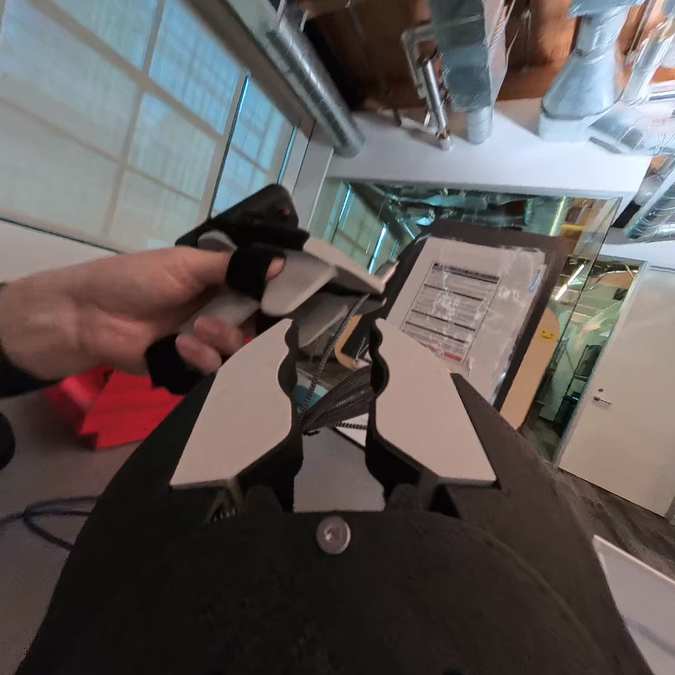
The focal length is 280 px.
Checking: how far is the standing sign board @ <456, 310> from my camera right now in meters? 0.51
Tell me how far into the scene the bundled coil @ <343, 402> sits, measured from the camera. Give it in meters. 0.17
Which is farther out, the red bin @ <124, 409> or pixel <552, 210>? pixel <552, 210>
